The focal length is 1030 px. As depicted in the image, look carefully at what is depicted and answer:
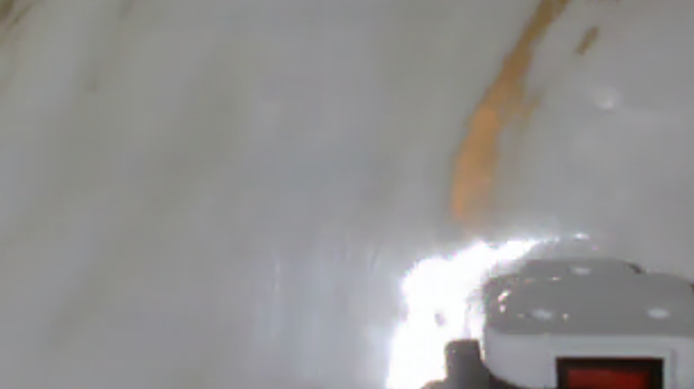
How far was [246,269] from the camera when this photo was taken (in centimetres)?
27.9

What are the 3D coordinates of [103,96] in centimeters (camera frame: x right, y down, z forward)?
(-6.9, -2.8, 29.6)

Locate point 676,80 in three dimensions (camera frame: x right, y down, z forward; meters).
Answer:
(0.084, -0.029, 0.257)

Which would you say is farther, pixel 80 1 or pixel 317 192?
pixel 80 1

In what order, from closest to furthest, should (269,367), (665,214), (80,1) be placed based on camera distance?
1. (665,214)
2. (269,367)
3. (80,1)

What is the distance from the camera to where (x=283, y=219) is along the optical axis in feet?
0.91

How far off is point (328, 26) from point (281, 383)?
0.317 ft

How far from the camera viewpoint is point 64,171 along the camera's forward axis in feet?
0.97

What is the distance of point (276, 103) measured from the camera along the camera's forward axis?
283 millimetres

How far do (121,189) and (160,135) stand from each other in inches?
0.73

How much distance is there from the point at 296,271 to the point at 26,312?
0.255 feet

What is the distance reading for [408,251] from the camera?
0.27 m

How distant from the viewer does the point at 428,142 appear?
27.1 cm

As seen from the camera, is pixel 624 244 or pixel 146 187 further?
pixel 146 187

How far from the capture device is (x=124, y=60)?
29.6 centimetres

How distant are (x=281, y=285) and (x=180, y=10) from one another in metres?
0.08

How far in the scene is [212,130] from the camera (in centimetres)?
28.7

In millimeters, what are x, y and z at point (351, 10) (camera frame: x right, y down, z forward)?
(1, -51, 282)

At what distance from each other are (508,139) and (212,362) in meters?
0.10

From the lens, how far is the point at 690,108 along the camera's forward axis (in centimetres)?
25.6

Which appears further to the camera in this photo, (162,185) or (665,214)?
(162,185)

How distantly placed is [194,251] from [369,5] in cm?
8.2

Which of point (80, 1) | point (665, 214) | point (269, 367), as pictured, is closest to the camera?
point (665, 214)
